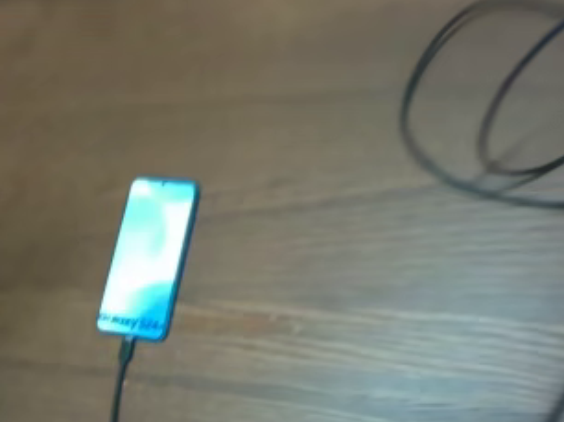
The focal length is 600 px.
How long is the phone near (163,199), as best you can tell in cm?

15.8

